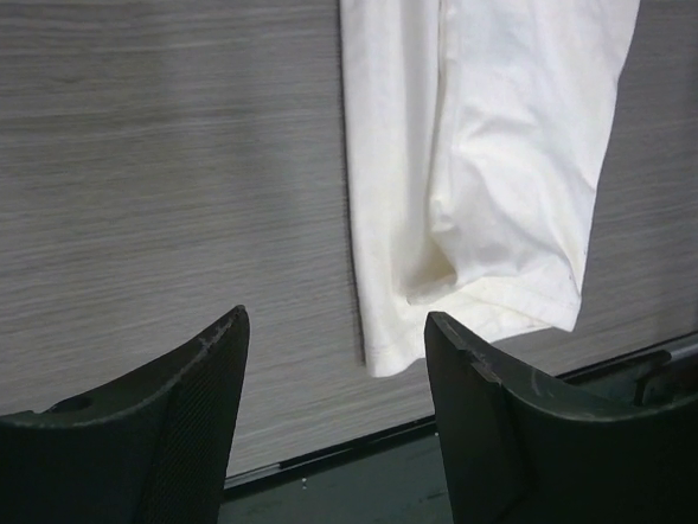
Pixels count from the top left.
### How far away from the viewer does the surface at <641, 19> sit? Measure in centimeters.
31.4 centimeters from the camera.

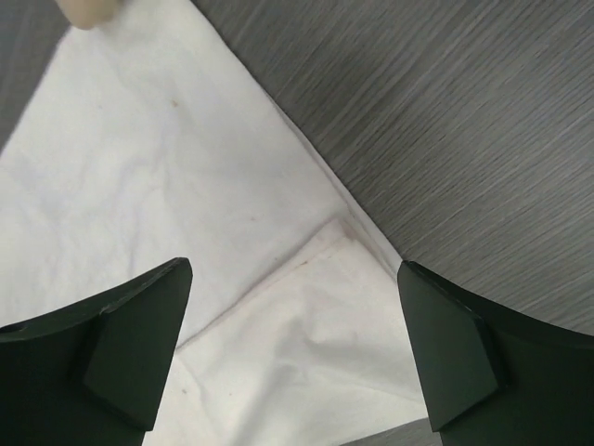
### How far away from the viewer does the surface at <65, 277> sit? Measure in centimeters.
31.6 centimeters from the camera.

